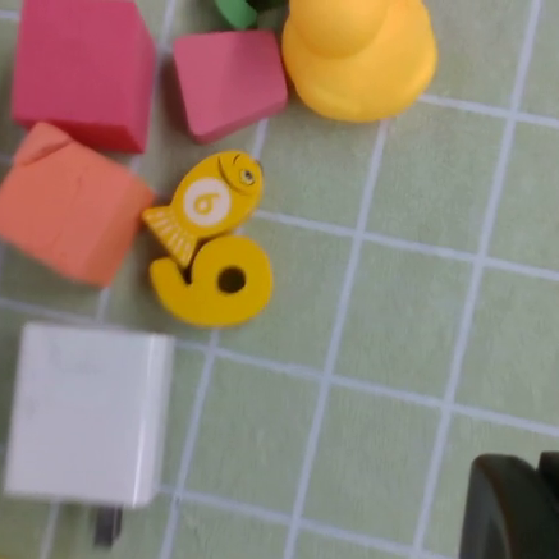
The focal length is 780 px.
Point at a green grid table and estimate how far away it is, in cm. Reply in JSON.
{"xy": [433, 321], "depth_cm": 26.0}
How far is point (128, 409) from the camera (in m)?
0.24
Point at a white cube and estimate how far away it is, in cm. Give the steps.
Pixel: (88, 411)
Edges: (79, 501), (99, 328)
Span in pixels = √((99 - 79)² + (501 - 328)²) = 174 px
Real span ≈ 5.3 cm
Depth = focal length · real span / span in pixels = 780 · 5.3 / 174 = 23.8 cm
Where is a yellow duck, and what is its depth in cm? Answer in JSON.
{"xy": [357, 53], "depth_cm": 23.5}
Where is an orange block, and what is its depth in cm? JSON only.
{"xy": [68, 205], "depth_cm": 23.3}
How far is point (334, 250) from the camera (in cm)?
26.6
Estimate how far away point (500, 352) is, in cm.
25.8
